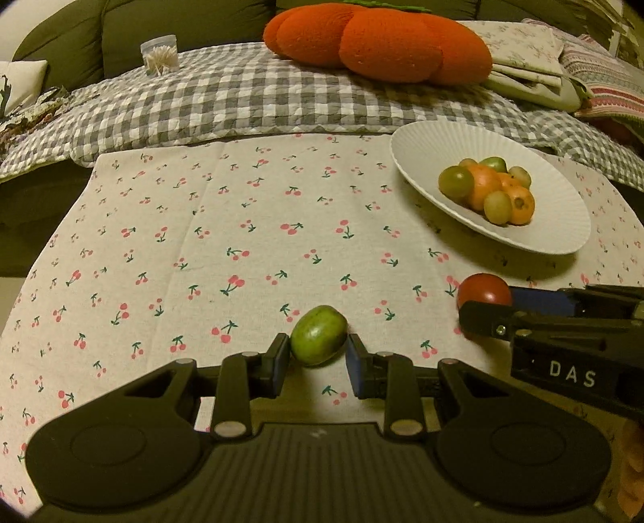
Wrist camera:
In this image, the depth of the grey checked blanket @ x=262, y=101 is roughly 31.2 cm.
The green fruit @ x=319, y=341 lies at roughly 14.3 cm from the camera.
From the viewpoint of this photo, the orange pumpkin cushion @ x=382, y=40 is 26.4 cm away.
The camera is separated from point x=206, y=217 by 23.8 cm.
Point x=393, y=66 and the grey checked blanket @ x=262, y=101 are 16.2 cm apart.
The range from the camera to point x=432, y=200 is 19.1 cm.
